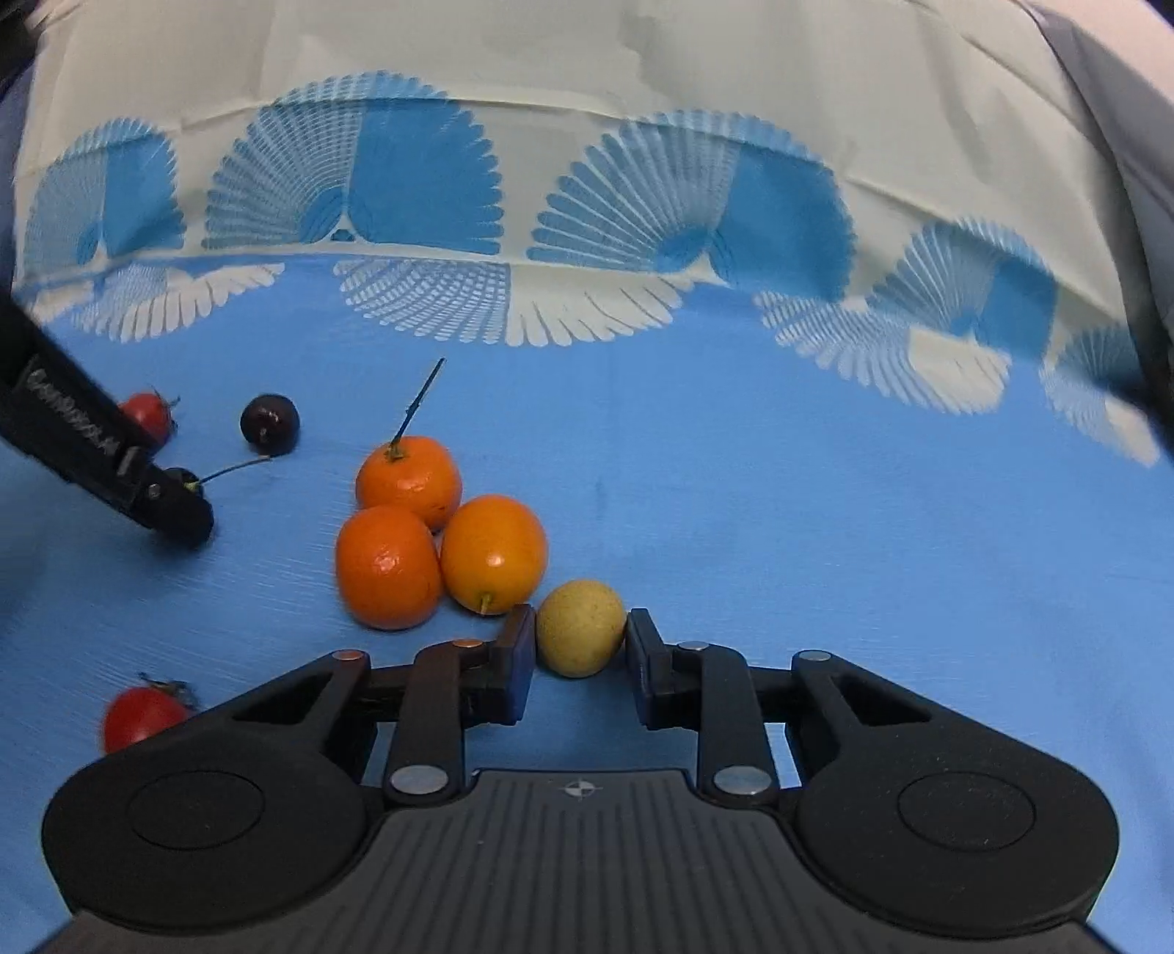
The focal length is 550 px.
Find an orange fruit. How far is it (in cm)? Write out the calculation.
Location: (495, 544)
Opposite edges: (466, 608), (519, 502)
Size in pixels = sqrt((519 - 466)^2 + (608 - 502)^2) = 119 px
True size ≈ 3.6 cm
Distance from the camera = focal length * true size / size in pixels = 550 * 3.6 / 119 = 16.6 cm
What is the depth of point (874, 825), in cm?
4.5
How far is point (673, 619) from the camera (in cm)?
16.8
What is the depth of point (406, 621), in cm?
15.1
